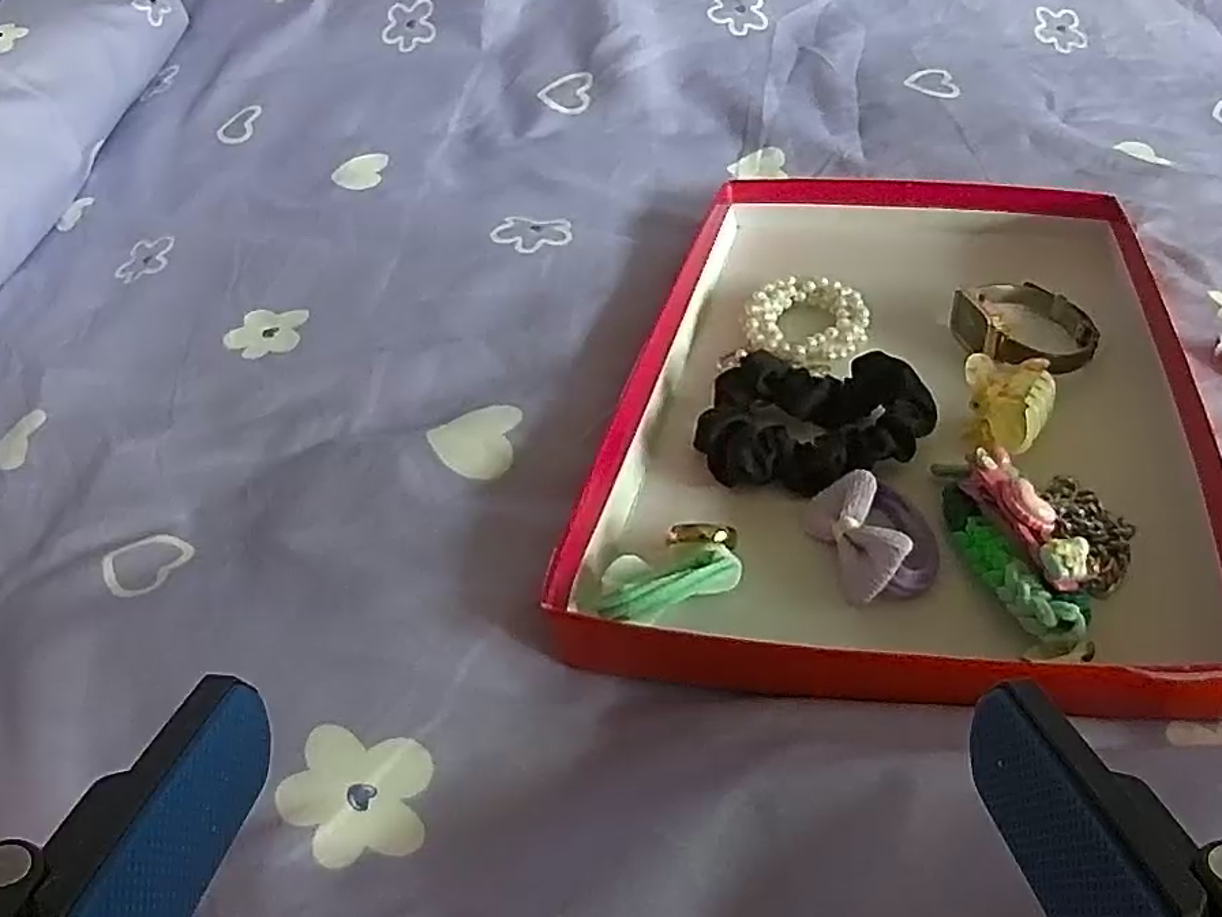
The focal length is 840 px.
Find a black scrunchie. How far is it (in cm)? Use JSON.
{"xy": [874, 412], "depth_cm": 29.5}
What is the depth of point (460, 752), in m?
0.22
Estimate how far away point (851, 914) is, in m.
0.15
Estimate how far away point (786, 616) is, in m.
0.25
